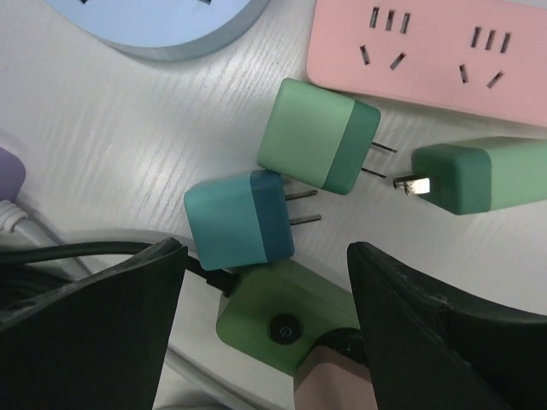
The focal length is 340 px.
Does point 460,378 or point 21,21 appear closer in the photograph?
point 460,378

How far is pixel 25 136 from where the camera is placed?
0.165m

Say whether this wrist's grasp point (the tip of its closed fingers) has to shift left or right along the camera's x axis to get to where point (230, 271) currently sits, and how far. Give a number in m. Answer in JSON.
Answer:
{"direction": "left", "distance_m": 0.019}

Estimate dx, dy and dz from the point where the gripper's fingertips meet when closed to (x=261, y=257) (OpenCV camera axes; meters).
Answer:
(-0.002, 0.007, 0.007)

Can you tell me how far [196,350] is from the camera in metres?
0.199

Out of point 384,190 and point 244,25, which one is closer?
point 244,25

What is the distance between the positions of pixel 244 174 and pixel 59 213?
0.103 meters

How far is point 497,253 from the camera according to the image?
0.188 meters

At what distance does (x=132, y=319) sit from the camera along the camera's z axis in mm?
94

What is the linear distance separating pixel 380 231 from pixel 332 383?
3.22 inches

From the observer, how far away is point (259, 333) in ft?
0.538

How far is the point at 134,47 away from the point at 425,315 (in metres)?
0.136

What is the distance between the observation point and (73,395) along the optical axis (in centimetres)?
7.0

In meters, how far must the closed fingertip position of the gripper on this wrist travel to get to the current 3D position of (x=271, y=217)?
0.012

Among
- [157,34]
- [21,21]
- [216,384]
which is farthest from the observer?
[216,384]

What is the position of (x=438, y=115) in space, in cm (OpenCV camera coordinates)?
(8.4, -4.3, 16.7)

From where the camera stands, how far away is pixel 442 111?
16.6cm

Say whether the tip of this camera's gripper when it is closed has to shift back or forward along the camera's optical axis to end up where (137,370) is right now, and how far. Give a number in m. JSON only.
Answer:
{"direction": "back", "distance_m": 0.051}

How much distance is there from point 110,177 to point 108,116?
0.100 ft

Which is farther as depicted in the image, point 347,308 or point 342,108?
point 347,308

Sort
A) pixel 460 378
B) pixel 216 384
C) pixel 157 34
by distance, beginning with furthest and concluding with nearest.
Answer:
pixel 216 384 > pixel 157 34 > pixel 460 378

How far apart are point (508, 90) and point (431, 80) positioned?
0.034 metres

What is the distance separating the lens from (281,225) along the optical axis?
0.499 feet

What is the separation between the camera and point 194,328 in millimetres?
195

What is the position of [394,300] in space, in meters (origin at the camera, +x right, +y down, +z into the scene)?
(0.035, 0.028, 0.094)

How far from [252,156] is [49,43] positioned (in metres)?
0.108

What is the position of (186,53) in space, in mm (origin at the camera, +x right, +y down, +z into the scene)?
(-37, -64, 145)
